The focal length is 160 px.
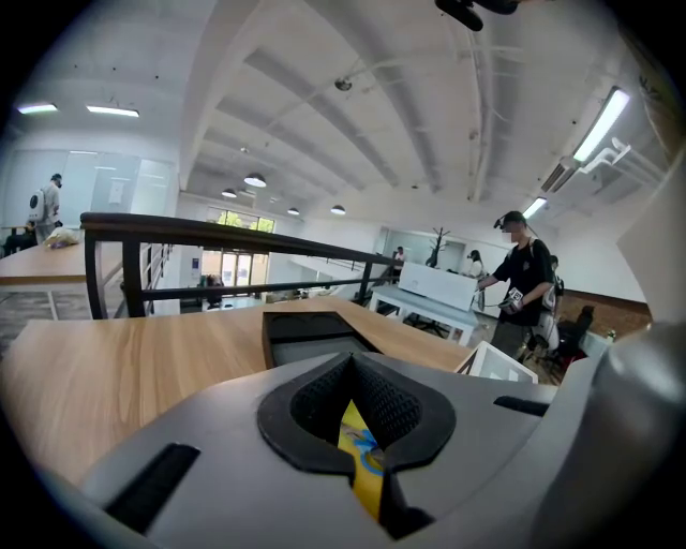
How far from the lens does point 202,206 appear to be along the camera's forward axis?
4.430 m

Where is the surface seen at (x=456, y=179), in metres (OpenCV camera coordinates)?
(3.035, -2.604, 3.628)

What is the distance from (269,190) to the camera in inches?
227.18

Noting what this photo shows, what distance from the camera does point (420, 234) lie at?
16.872ft

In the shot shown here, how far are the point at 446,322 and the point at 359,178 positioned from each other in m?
5.774

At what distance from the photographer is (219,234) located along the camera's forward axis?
0.440 m

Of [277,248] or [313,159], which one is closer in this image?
[277,248]

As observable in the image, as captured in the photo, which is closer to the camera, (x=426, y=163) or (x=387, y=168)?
(x=426, y=163)

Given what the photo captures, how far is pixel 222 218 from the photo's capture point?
5.077 metres

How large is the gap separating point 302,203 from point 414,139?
5.422m

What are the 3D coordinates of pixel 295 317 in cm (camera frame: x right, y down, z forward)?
(-12.0, 10.5, 36.2)

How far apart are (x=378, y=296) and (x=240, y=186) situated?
22.240 feet

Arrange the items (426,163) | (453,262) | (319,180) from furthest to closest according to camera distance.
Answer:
(319,180) → (453,262) → (426,163)

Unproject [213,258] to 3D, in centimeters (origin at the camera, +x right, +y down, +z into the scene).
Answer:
(-502.6, -54.0, 511.9)

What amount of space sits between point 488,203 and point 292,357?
19.581 feet

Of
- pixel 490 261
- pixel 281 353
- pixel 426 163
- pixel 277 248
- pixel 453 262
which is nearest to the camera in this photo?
pixel 281 353

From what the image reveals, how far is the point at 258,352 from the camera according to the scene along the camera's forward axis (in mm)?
311

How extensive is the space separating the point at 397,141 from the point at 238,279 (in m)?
7.307

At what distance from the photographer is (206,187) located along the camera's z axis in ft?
14.151

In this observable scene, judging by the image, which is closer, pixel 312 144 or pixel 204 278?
pixel 312 144

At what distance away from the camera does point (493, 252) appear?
3.785 m

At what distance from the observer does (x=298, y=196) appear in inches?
259.64

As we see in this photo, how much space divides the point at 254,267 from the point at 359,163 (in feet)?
18.969
